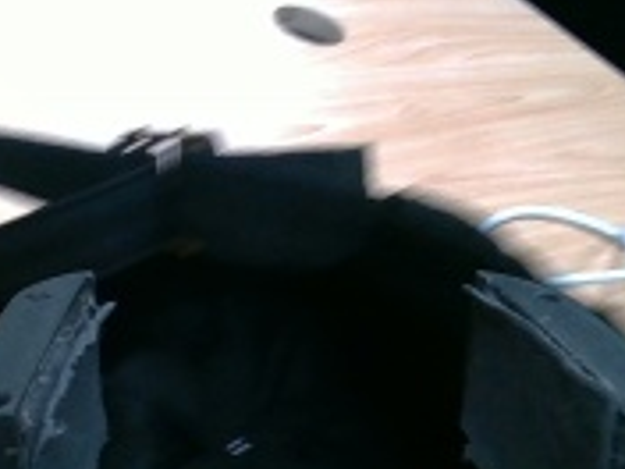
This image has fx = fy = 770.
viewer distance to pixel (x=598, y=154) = 51.0 centimeters
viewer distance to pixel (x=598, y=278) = 40.2 centimeters
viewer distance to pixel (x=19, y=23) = 40.4 centimeters
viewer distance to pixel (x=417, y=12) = 59.1 centimeters
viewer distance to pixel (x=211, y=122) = 39.4 centimeters
